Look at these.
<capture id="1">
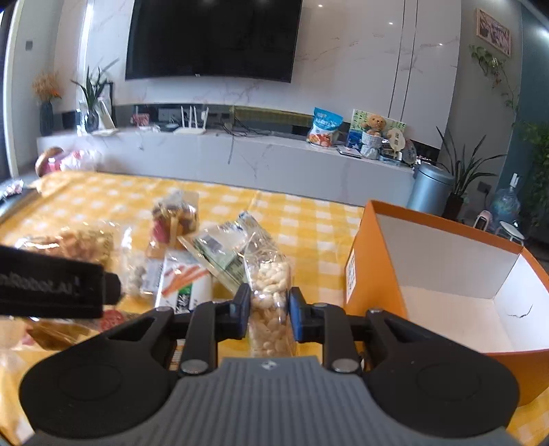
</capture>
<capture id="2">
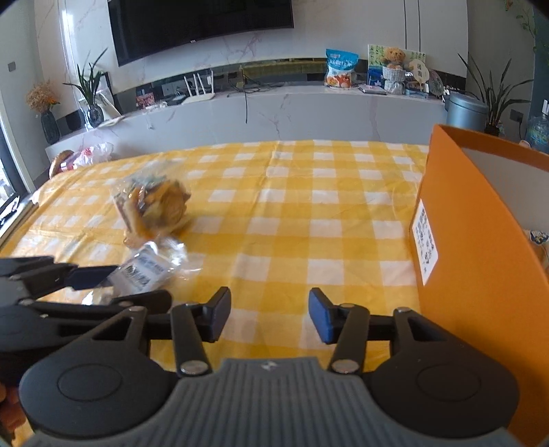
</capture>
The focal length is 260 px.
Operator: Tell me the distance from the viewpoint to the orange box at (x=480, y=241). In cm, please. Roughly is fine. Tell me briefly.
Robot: The depth is 9 centimeters.
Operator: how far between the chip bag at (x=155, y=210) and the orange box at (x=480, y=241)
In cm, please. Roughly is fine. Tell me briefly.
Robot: It comes to 24 centimeters.
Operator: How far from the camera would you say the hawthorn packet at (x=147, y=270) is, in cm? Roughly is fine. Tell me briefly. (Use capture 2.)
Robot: About 17 centimeters.
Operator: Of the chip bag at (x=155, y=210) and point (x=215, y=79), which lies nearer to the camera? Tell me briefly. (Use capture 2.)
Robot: The chip bag at (x=155, y=210) is nearer the lens.
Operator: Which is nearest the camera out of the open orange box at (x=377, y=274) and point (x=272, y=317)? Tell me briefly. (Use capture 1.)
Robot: Point (x=272, y=317) is nearer.
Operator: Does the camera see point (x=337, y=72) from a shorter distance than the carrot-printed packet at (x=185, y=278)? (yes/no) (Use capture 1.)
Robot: No.
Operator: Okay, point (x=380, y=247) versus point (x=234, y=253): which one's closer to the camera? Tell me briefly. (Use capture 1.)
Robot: Point (x=380, y=247), by the look of it.
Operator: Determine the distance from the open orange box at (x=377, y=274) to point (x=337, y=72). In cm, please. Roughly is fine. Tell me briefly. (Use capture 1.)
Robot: My estimate is 164 centimeters.
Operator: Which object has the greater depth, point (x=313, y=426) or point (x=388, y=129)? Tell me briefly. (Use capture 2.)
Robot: Point (x=388, y=129) is further.
